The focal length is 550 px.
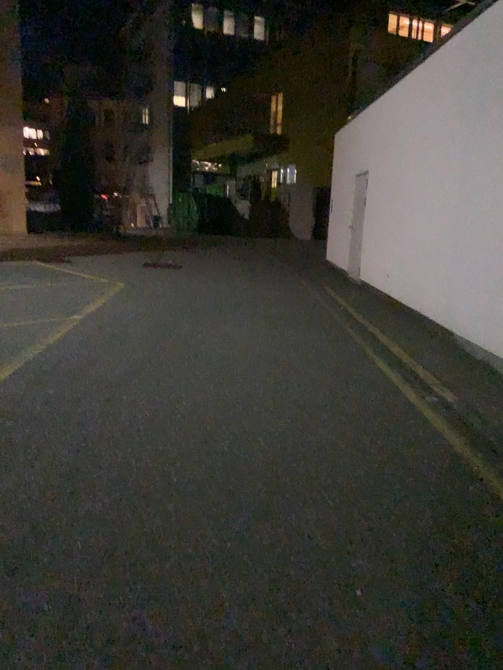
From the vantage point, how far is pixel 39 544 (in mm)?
2311

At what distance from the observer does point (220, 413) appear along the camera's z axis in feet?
12.8

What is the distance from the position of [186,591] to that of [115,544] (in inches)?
16.7

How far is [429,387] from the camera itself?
4688mm

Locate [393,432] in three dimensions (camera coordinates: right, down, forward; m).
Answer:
(0.97, 0.71, 3.78)

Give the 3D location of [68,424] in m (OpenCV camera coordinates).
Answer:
(-1.17, 0.62, 3.56)

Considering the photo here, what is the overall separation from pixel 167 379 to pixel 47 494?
1.95 m

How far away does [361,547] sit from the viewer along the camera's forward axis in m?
2.43

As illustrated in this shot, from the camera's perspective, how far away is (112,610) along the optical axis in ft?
6.45

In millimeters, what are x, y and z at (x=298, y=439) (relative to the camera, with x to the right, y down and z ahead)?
(307, 715, 3537)

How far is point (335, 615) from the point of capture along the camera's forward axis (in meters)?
2.02

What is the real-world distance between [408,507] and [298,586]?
0.90 m

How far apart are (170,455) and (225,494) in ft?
1.75

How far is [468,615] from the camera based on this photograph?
205 cm

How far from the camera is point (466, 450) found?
3.58 m

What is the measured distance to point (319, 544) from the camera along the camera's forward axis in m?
2.43

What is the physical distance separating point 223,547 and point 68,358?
3.04 m

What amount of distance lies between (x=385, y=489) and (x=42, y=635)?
71.8 inches
